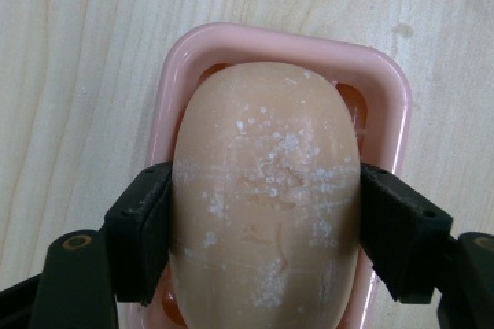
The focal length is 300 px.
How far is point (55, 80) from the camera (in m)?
0.133
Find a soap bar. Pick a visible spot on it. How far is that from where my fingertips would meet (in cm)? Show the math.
Where the fingertips would meet: pixel (261, 184), depth ≈ 11.4 cm
Soap bar: pixel (262, 250), depth ≈ 7.4 cm
Forward = object depth - fingertip depth = 7.4 - 11.4 = -4.0 cm
Right of the fingertips ≈ -0.3 cm
Down from the fingertips ≈ 1.4 cm
Total distance = √(forward² + right² + down²) = √((-4.0)² + (-0.3)² + 1.4²) = 4.2 cm
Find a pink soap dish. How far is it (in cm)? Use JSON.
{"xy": [220, 44], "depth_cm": 10.4}
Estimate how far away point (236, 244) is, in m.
0.074
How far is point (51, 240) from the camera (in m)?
0.137
